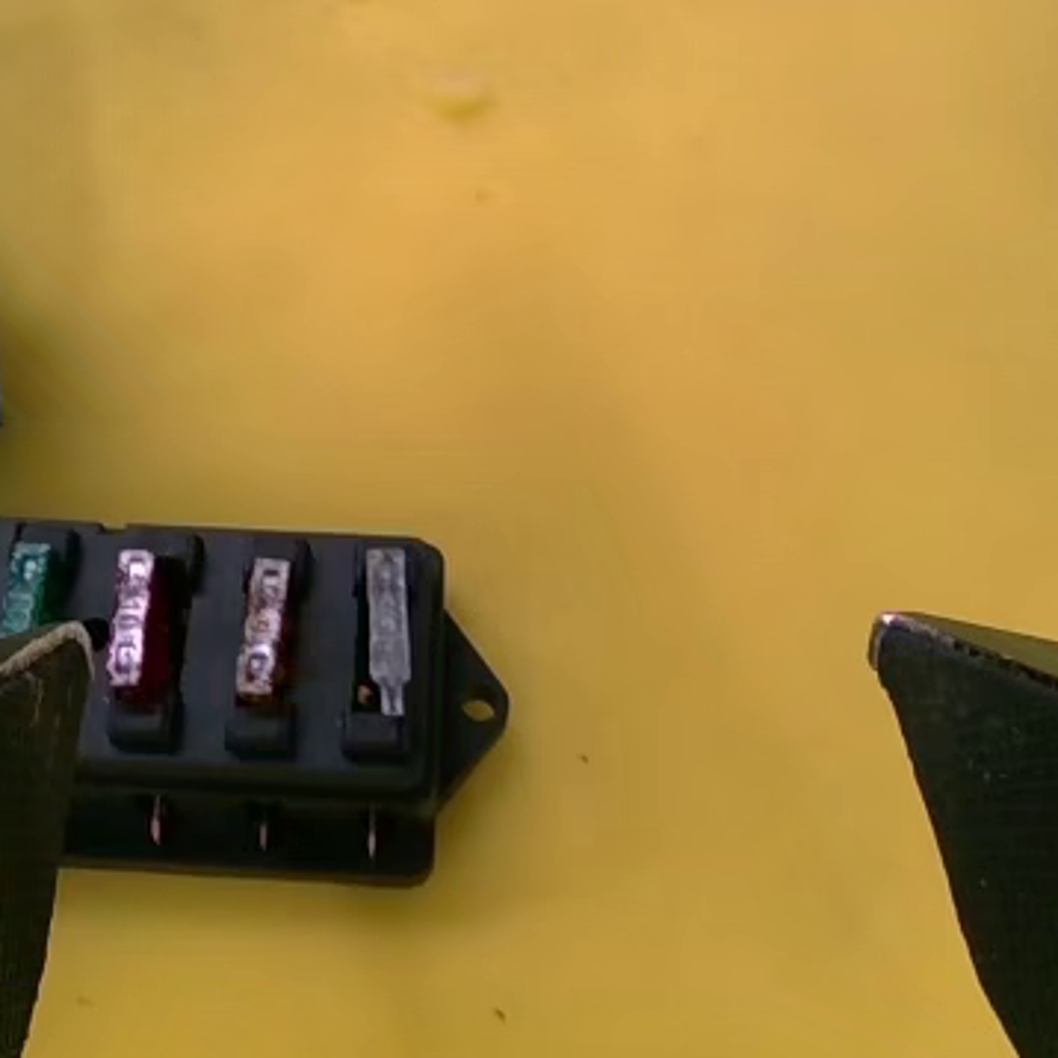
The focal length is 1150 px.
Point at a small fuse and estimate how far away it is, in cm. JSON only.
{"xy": [391, 651], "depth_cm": 15.6}
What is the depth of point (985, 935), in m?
0.087
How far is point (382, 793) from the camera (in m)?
0.152
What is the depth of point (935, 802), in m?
0.094
